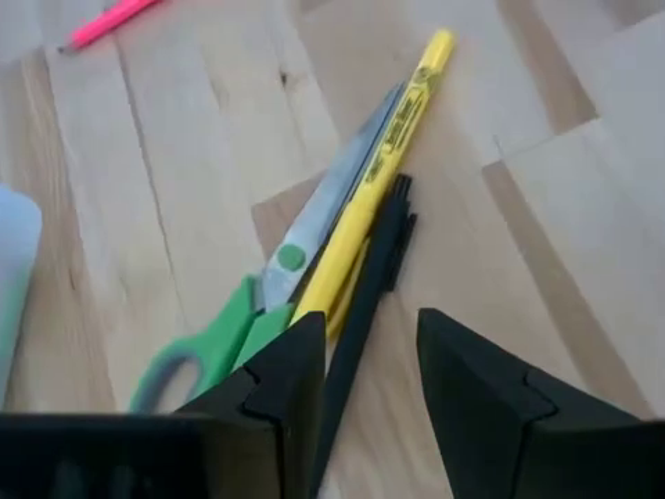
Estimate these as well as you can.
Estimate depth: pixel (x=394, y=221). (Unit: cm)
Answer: 16.4 cm.
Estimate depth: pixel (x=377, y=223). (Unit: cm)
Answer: 16.6 cm.
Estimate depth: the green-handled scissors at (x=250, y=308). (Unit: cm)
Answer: 17.5 cm.
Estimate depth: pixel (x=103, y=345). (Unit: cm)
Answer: 20.1 cm.
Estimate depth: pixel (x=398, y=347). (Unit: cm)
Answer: 16.2 cm.
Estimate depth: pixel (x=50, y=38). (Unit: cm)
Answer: 24.8 cm.
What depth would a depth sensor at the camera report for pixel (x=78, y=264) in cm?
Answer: 21.4 cm.
